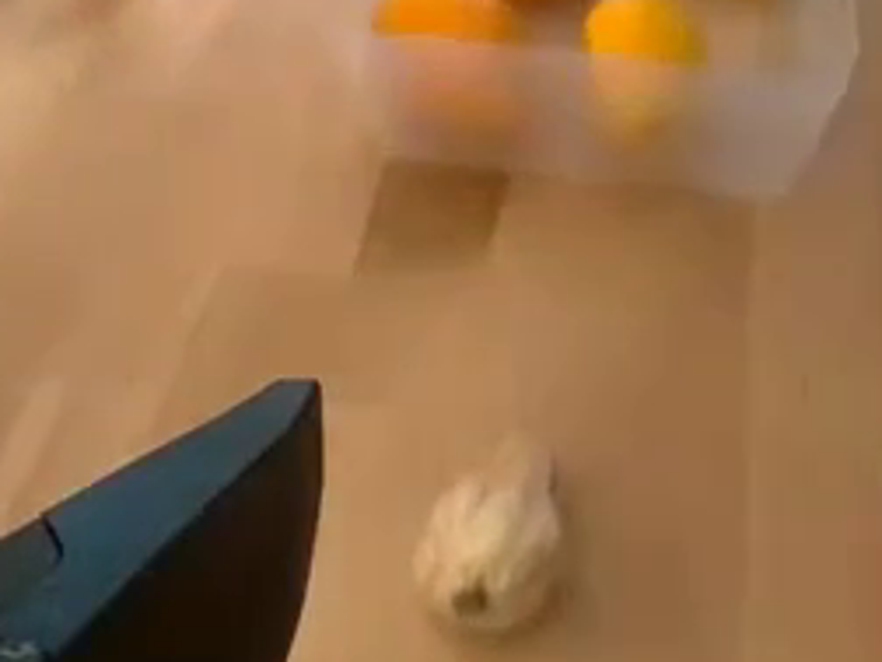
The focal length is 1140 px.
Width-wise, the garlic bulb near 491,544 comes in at 39mm.
